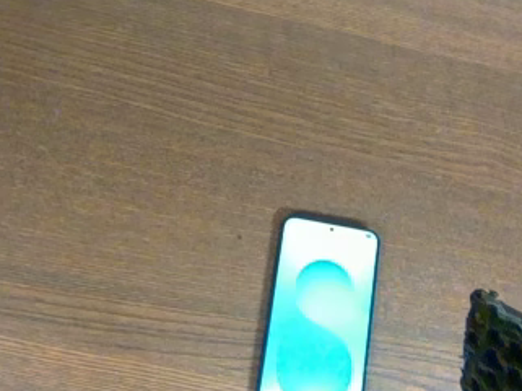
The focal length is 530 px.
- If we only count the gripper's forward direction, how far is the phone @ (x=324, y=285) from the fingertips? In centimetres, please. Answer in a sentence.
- The forward offset of the phone @ (x=324, y=285) from the gripper's fingertips along the gripper's axis is 22.9 centimetres.
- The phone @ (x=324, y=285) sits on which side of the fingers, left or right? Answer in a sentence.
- Relative to my fingers, the phone @ (x=324, y=285) is on my right.
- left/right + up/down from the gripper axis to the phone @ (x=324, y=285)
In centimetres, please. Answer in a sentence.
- To center the phone @ (x=324, y=285) on the tool axis, the gripper moves 7.7 centimetres right and 19.1 centimetres down.
